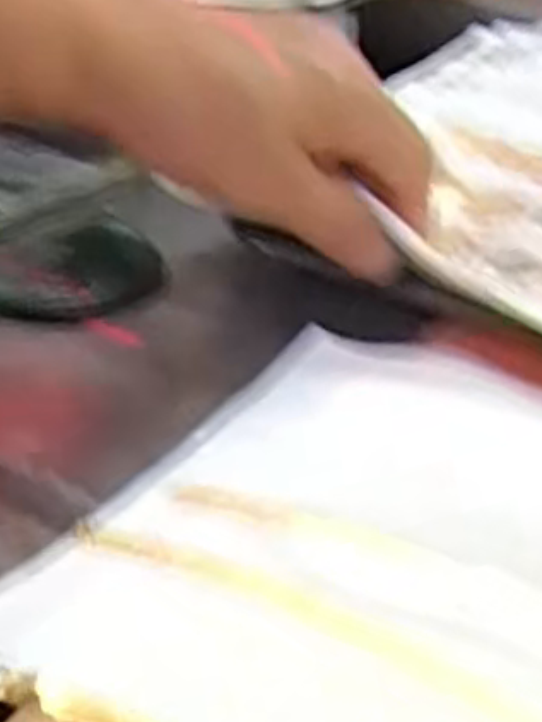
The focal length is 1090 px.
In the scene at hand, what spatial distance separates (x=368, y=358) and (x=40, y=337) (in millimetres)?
120

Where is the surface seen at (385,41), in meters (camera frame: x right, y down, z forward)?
(0.063, -0.172, 0.603)

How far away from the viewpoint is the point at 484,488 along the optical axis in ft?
1.009

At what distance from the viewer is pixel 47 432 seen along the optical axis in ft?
1.216

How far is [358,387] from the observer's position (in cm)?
33.5

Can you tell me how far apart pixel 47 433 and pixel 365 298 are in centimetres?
12.2

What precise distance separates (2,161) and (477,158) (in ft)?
0.700

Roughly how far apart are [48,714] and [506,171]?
1.114ft

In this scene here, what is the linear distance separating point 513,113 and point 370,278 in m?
0.198

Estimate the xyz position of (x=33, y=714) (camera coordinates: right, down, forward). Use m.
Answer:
(-0.051, 0.076, 0.233)

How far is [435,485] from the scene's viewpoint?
1.019ft

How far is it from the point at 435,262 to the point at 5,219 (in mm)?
199

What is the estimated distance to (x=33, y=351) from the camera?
0.385m

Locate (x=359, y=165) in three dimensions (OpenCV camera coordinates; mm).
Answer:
(29, -63, 359)

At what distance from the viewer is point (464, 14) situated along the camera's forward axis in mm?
616

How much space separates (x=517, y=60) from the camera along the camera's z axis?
588mm

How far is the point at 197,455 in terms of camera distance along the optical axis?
312 mm

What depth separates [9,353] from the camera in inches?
15.21
